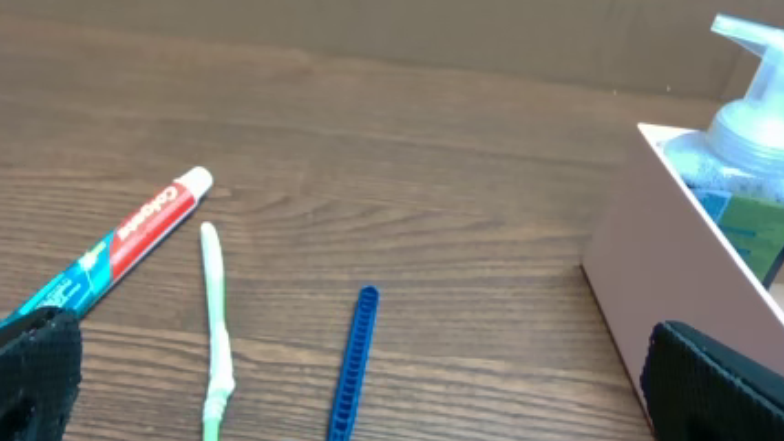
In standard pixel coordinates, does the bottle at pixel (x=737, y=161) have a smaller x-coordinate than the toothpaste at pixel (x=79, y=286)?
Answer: no
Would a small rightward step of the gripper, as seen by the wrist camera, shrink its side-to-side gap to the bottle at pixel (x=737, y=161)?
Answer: yes
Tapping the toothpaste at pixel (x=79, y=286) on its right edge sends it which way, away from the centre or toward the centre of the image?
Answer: away from the centre
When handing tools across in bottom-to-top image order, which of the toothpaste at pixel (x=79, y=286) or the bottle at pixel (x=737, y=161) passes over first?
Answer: the toothpaste
